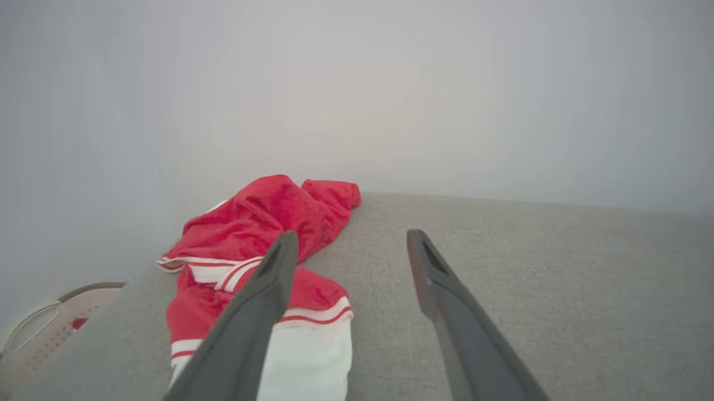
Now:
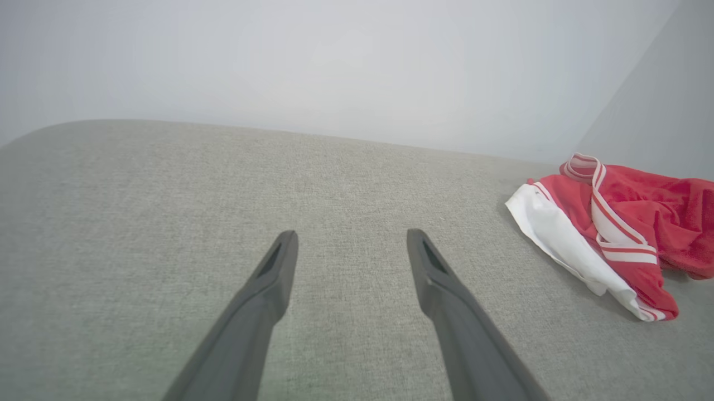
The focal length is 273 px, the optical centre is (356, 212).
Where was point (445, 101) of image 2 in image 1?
[549, 157]
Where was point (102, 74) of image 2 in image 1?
[268, 158]
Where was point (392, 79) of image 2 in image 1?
[490, 142]
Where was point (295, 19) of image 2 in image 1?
[405, 107]
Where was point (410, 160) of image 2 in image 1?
[511, 214]
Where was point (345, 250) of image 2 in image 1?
hidden
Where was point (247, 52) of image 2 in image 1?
[367, 134]
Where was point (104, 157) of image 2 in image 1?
hidden
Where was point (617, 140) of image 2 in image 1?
out of view
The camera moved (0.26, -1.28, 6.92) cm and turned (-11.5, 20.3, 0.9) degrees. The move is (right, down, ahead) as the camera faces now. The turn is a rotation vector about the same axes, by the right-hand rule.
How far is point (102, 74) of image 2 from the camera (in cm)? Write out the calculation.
In image 1: (268, 158)
Lens distortion: too large to triangulate
Estimated depth ~ 42.1 cm
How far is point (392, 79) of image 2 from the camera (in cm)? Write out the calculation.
In image 1: (490, 142)
Lens distortion: small
Corrected for the turn = (490, 142) rotated by (11.5, -20.3, -0.9) degrees = (387, 89)
Shift in y = 89 - 79 = 10 px
Pixels from centre = 89 - 212 = -123 px
Depth = (focal length * move down - pixels from centre * move ahead) / shift = (273 * (-1.28) - (-123) * 6.92) / 10 = (-349.44 - (-851.16)) / 10 = 501.72 / 10 = 50.2 cm
